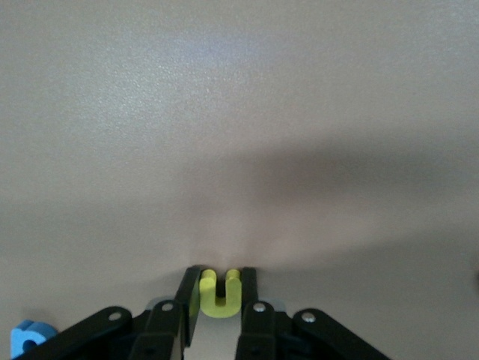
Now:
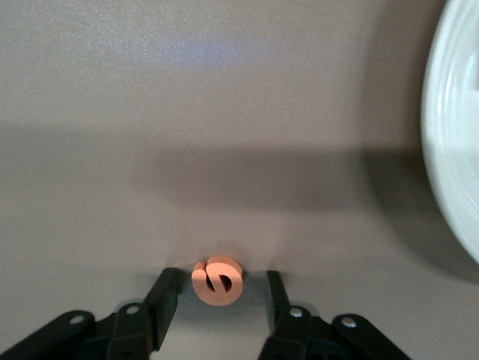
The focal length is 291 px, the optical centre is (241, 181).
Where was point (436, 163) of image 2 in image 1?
out of view
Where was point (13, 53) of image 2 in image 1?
[290, 108]
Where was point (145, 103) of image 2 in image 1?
[421, 120]
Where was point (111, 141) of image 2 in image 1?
[390, 164]
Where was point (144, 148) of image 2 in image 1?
[423, 163]
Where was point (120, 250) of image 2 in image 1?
[406, 271]
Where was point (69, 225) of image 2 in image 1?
[352, 257]
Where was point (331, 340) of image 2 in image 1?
on the gripper
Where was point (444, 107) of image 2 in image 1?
out of view
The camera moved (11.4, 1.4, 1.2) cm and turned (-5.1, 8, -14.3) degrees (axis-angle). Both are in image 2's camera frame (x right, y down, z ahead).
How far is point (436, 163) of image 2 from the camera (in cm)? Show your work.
Same point in image 1: out of view, so can't triangulate
Depth ~ 10.9 cm
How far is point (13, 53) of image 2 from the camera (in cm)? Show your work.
Same point in image 1: (290, 108)
Lens distortion: small
Corrected for the turn = (290, 108) rotated by (5.1, -8, 14.3) degrees = (270, 91)
Parallax in x = 270 - 13 = 257 px
Pixels from centre = 270 - 241 = 29 px
Depth = (focal length * move right - pixels from centre * move ahead) / parallax = (291 * 11.4 - 29 * 1.2) / 257 = (3317.4 - 34.8) / 257 = 3282.6 / 257 = 12.8 cm
